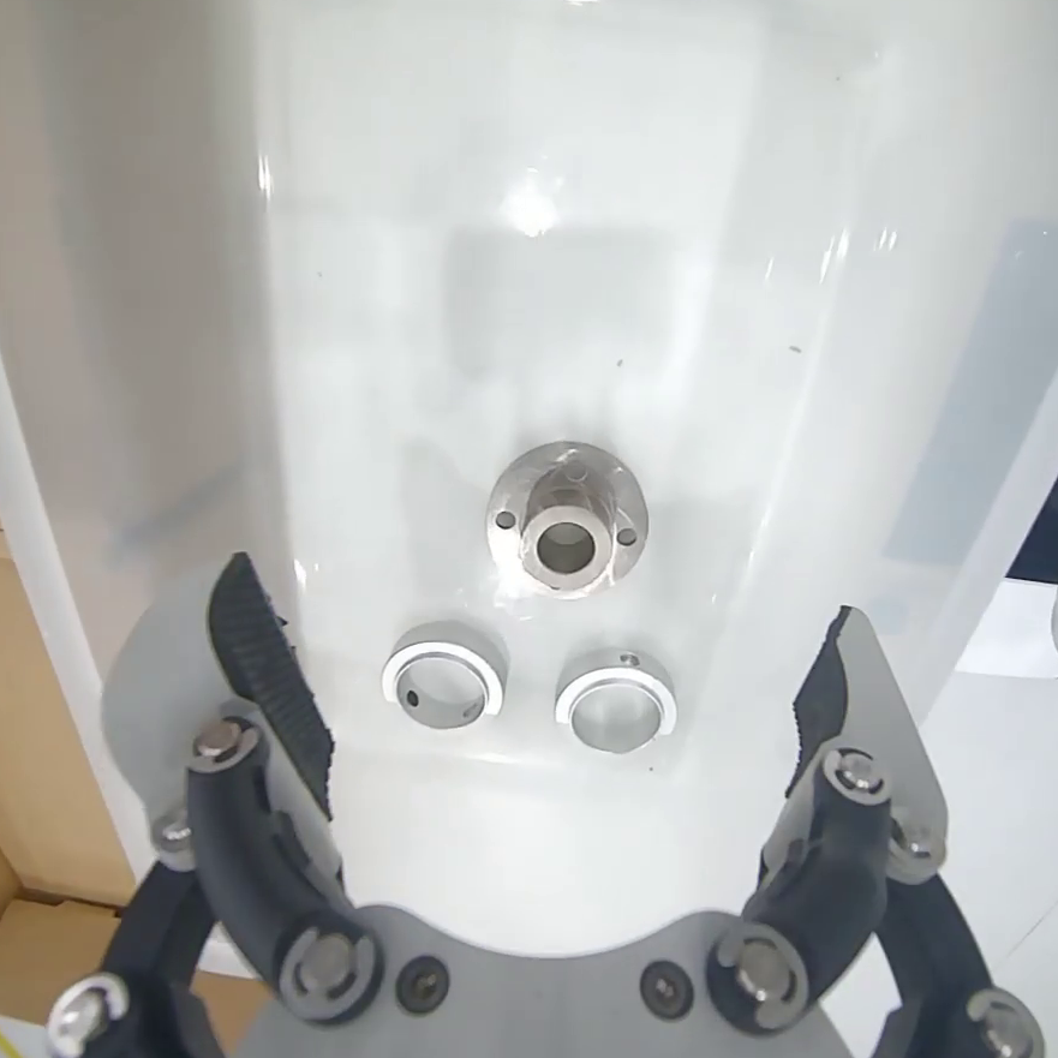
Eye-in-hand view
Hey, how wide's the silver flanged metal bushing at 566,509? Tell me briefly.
The silver flanged metal bushing at 566,509 measures 0.057 metres across.
